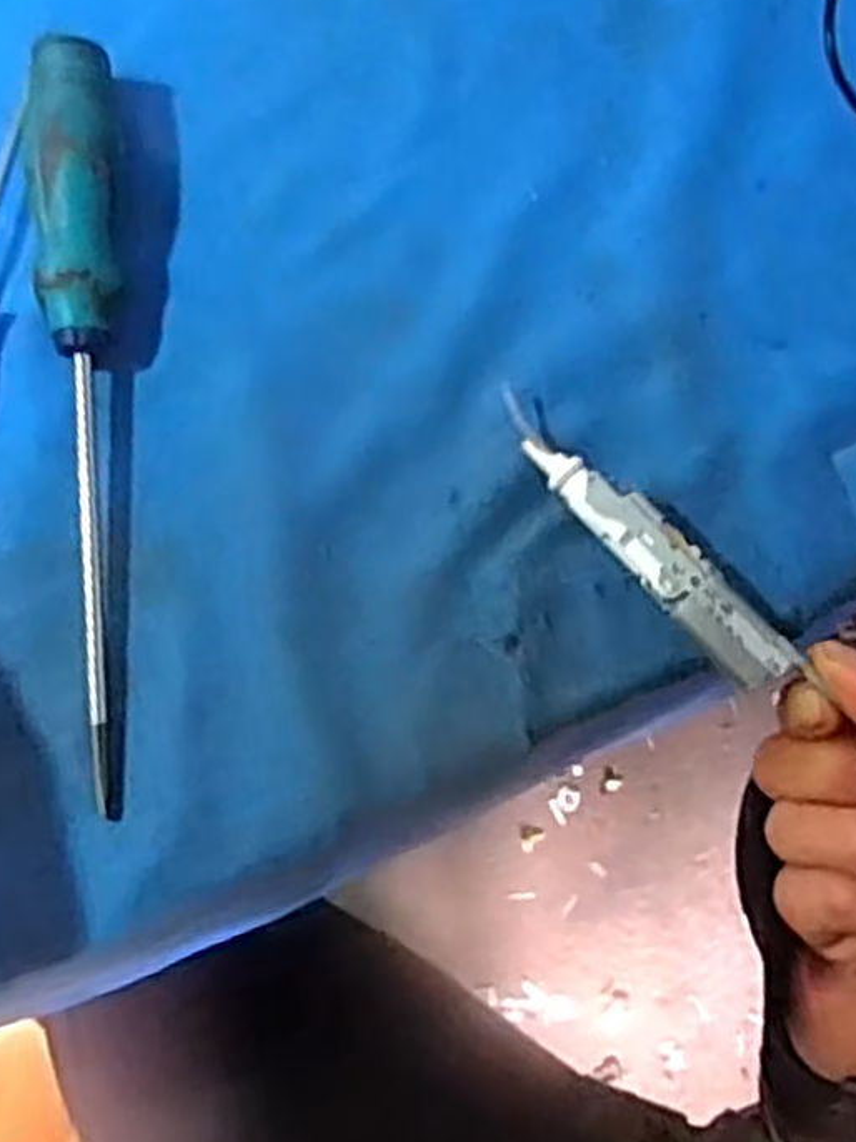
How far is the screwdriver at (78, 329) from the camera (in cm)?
38.6
